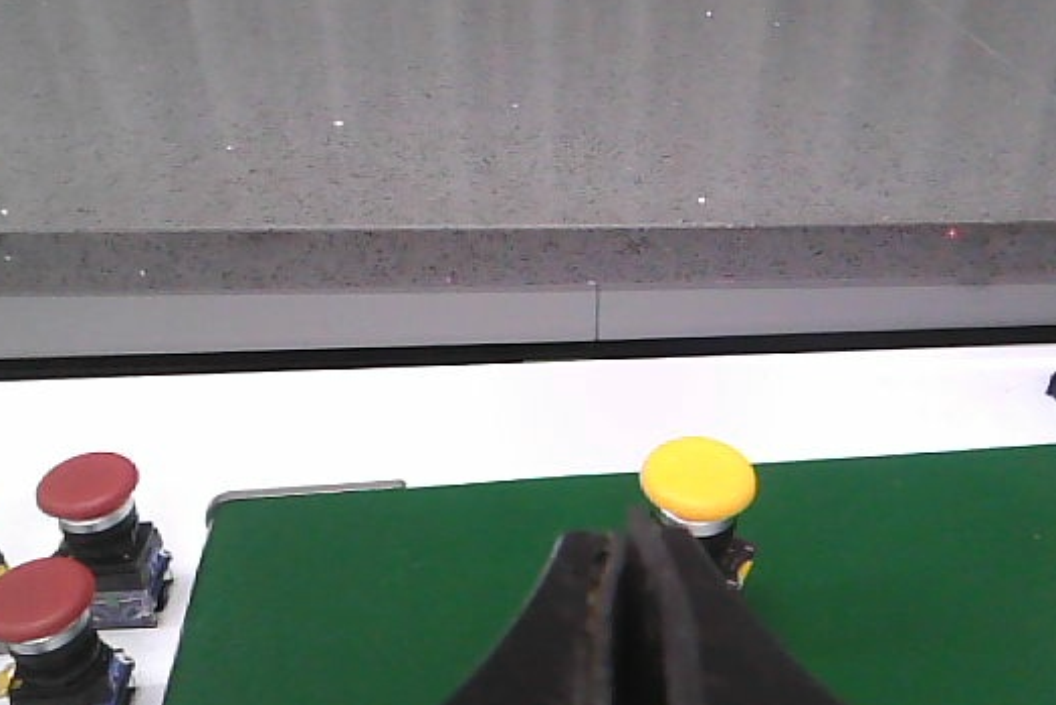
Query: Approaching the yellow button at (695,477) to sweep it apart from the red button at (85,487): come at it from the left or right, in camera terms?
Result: left
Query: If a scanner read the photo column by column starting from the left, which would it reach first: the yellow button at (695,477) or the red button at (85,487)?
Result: the red button
